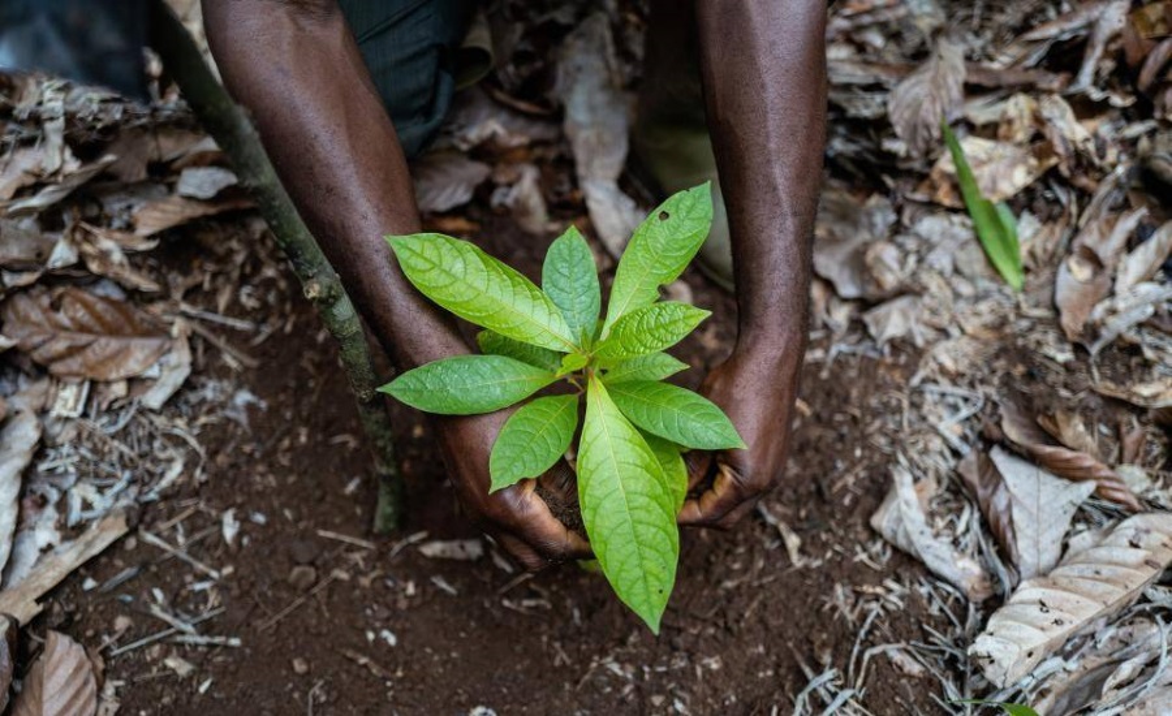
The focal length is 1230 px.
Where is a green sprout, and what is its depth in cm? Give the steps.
Position in the image: (591, 371)
Opposite edges: (455, 238), (673, 582)
Apparent size = sqrt((673 - 455)^2 + (582 - 238)^2) = 407 px
Actual size: about 26.3 cm
Distance from the camera = focal length * actual size / apparent size = 1230 * 26.3 / 407 = 79.5 cm
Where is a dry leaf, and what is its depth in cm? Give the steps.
Position in the image: (598, 129)
Opposite edges: (585, 20), (616, 257)
Apparent size = sqrt((616 - 585)^2 + (257 - 20)^2) = 239 px
Actual size: about 25.0 cm
Distance from the camera = focal length * actual size / apparent size = 1230 * 25.0 / 239 = 128.7 cm
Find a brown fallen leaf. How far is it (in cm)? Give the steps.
Position in the image: (1064, 458)
Opposite edges: (1002, 418), (1140, 507)
Apparent size = sqrt((1140 - 1002)^2 + (507 - 418)^2) = 164 px
Actual size: about 13.6 cm
Distance from the camera = focal length * actual size / apparent size = 1230 * 13.6 / 164 = 102.0 cm
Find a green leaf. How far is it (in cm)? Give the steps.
Position in the image: (625, 507)
Opposite edges: (591, 376), (656, 632)
Apparent size = sqrt((656 - 591)^2 + (632 - 376)^2) = 264 px
Actual size: about 16.6 cm
Distance from the camera = focal length * actual size / apparent size = 1230 * 16.6 / 264 = 77.3 cm
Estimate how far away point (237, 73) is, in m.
0.87
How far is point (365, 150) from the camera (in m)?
0.89
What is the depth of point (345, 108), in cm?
88.6
